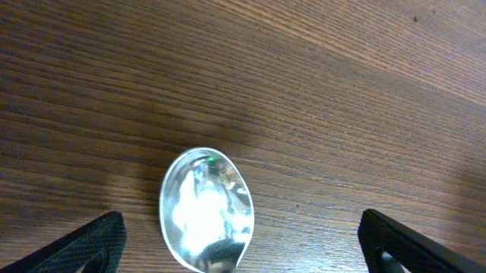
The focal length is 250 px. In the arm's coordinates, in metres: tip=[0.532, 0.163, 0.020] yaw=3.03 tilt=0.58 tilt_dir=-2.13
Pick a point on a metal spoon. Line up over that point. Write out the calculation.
Metal spoon: pixel (206, 205)
Where the gripper would land: (231, 213)
Error right in the image ≈ -0.012 m
Error up in the image ≈ 0.005 m
Image right, in the arm's axes = (cos(yaw), sin(yaw)) = (cos(3.03), sin(3.03)) = (-0.994, 0.111)
Image up, in the arm's axes = (-sin(yaw), cos(yaw)) = (-0.111, -0.994)
Move = error right · image right + error up · image up = -0.012 · (-0.994, 0.111) + 0.005 · (-0.111, -0.994) = (0.011, -0.006) m
Goal = tip + move = (0.532, 0.163) + (0.011, -0.006) = (0.543, 0.157) m
Distance to move = √(0.011² + (-0.006)²) = 0.013 m
Already lined up (within 0.02 m)? 0.013 < 0.02, so yes
